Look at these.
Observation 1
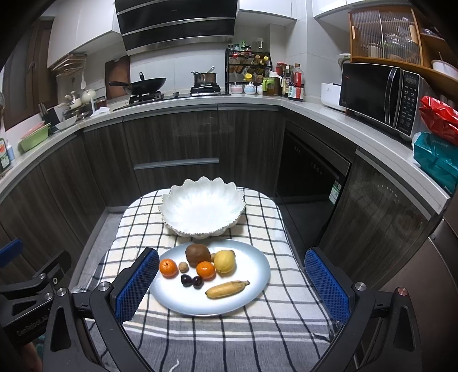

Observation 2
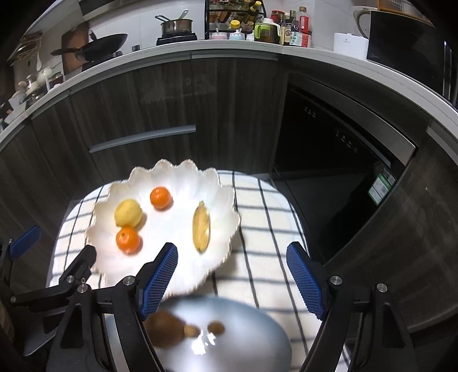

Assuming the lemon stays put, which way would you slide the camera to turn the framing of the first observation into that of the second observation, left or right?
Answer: Right.
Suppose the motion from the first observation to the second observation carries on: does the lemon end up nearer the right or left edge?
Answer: Left.
